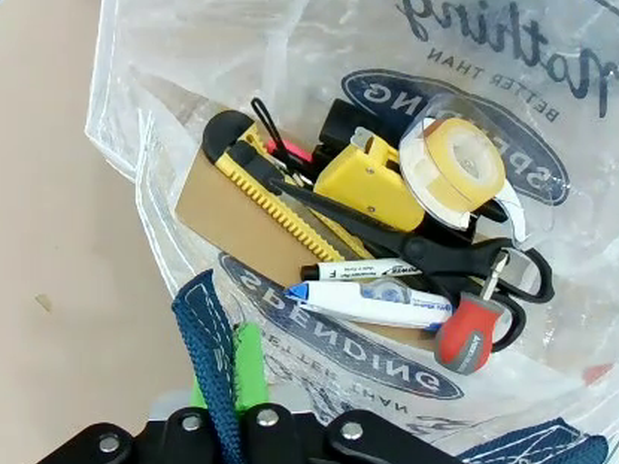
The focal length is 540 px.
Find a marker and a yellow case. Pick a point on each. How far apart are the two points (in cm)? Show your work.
Marker: pixel (384, 302), depth ≈ 22.2 cm
Yellow case: pixel (361, 179), depth ≈ 20.3 cm
Gap across the image ≈ 5.1 cm
Depth gap = 22.2 - 20.3 = 1.9 cm
Distance = sqrt(gap across the image^2 + depth gap^2) = sqrt(5.1^2 + 1.9^2) = 5.4 cm
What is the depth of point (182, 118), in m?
0.218
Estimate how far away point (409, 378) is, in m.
0.208
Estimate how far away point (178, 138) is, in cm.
21.0
